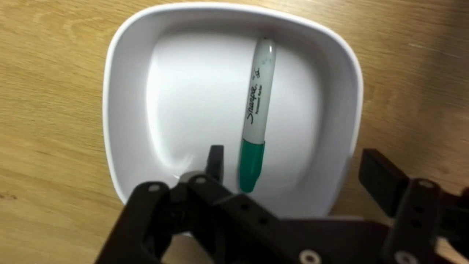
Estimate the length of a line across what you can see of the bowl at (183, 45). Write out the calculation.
Actual span ≈ 17.8 cm
Edges: (102, 96), (359, 119)
Span in the image = √((359 − 102)² + (119 − 96)²) = 258 px
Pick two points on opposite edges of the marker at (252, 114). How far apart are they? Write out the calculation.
Actual span ≈ 2.0 cm
Edges: (245, 113), (267, 116)
Span in the image = √((267 − 245)² + (116 − 113)²) = 22 px
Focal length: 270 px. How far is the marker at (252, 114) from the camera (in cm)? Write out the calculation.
Distance from the camera = focal length × actual span ÷ span in the image = 270 × 2.0 ÷ 22 = 24.5 cm
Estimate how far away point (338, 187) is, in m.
0.214
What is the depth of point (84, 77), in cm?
24.7
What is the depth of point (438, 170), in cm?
24.8
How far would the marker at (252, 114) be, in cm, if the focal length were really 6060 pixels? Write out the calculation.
Distance from the camera = focal length × actual span ÷ span in the image = 6060 × 2.0 ÷ 22 = 550.9 cm
